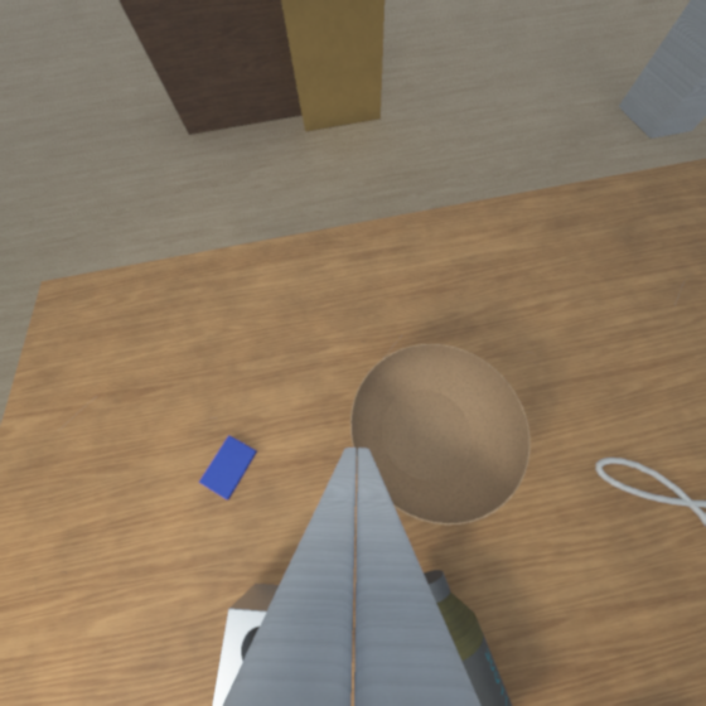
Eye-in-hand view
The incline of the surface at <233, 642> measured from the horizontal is 1°.
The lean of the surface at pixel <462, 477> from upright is 54°.
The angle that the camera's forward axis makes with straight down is 23°.
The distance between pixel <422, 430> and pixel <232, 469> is 21.3 centimeters.
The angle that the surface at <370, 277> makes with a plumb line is 90°.
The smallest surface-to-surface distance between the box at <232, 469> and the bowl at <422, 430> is 11.6 centimeters.
